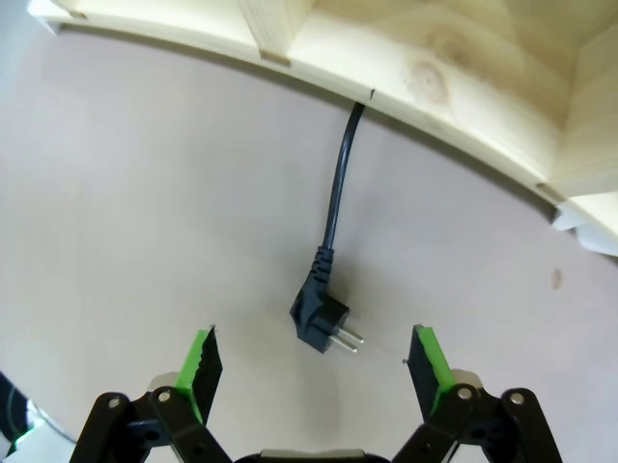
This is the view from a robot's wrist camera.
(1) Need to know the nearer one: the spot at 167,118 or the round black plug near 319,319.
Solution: the round black plug near 319,319
